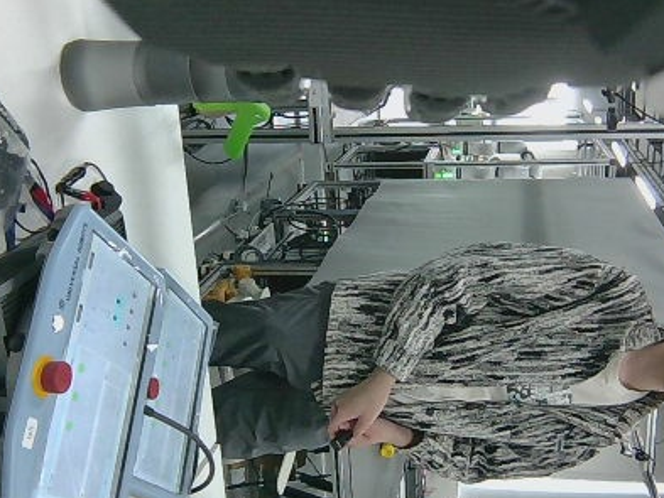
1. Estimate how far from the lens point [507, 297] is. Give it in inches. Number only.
63.2
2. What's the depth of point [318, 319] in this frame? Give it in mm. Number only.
1718
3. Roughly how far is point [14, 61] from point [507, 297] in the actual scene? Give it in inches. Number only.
42.5
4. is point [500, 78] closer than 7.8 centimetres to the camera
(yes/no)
No.
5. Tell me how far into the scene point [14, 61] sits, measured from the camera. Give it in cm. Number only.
83.6
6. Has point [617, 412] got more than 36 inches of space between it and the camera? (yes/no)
Yes.
